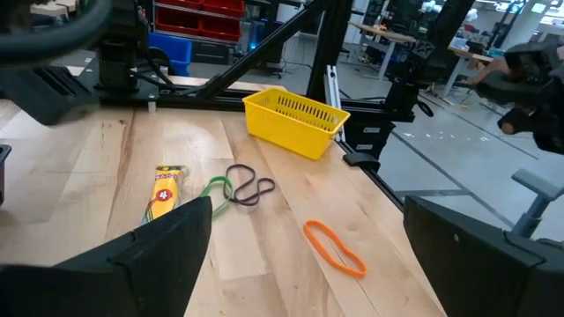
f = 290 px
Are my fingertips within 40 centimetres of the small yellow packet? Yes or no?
Yes

